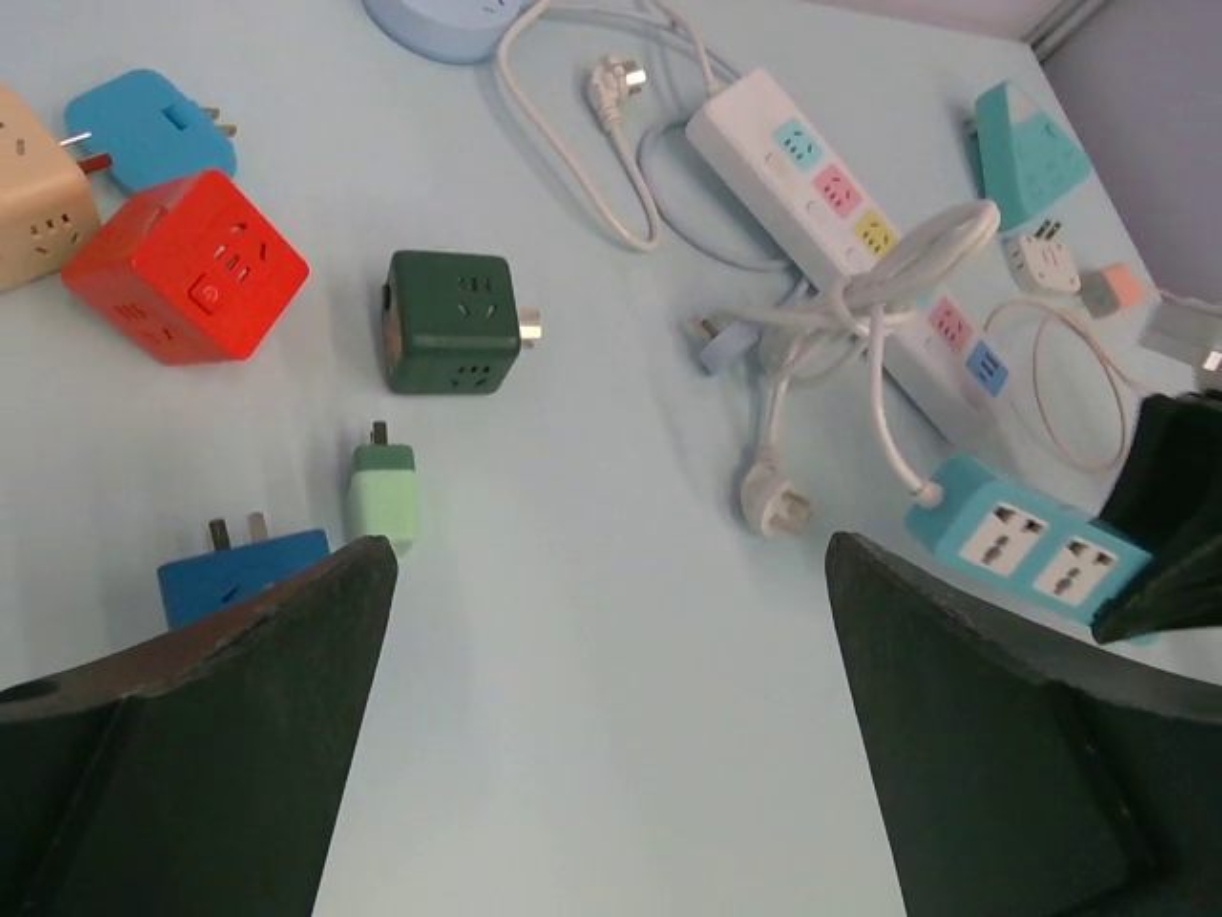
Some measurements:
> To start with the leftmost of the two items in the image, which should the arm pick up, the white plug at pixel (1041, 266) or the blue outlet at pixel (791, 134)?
the blue outlet
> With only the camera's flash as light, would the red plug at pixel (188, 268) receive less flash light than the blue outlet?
no
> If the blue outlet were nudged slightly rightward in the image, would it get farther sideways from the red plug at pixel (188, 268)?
yes
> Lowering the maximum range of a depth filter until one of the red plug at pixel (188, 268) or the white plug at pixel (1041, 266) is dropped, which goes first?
the white plug
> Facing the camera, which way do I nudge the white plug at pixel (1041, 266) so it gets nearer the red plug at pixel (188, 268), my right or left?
right
